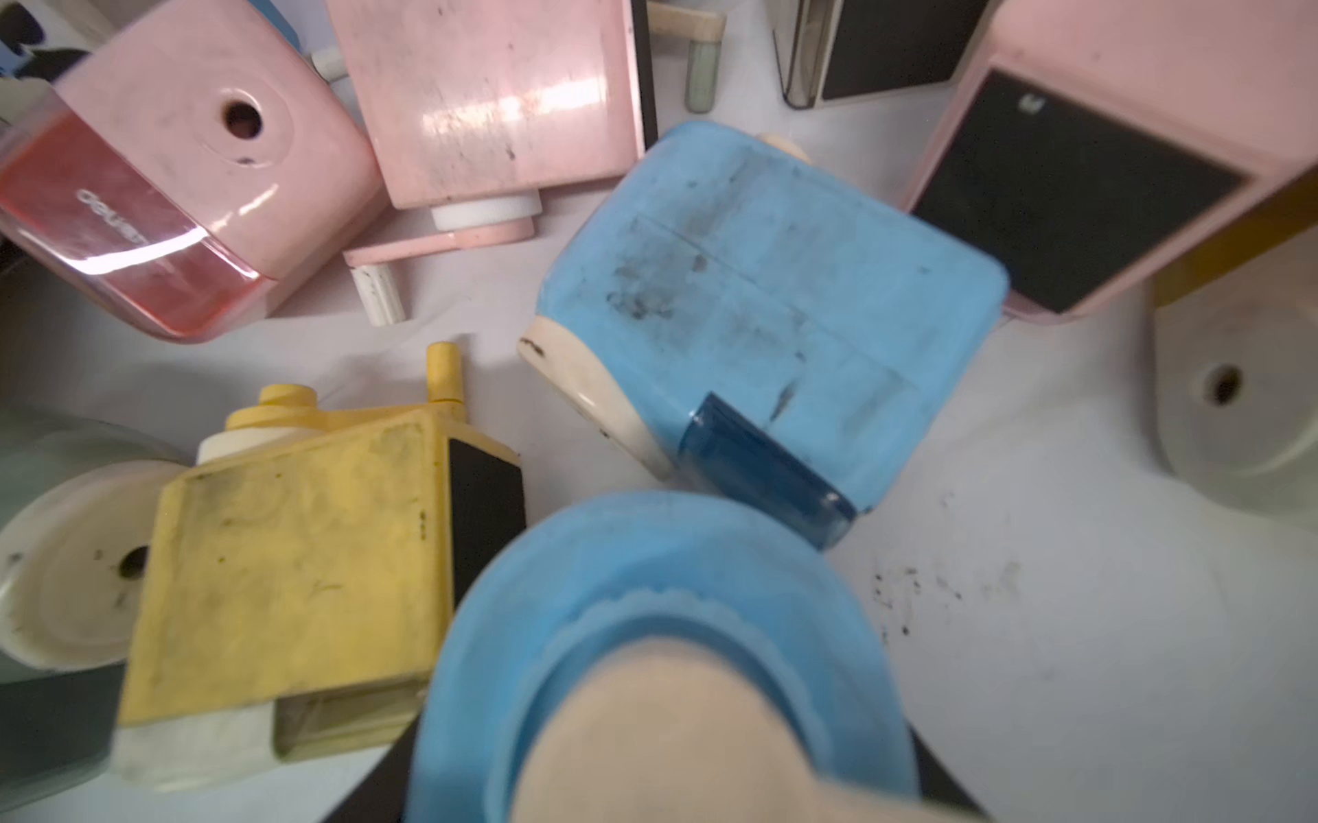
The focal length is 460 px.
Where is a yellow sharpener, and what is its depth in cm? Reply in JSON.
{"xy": [336, 521], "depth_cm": 9.6}
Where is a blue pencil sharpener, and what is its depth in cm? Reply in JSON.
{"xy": [762, 327], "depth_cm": 8.0}
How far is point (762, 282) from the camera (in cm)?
8.3
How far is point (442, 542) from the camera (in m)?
0.092
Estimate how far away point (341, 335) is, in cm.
16.6
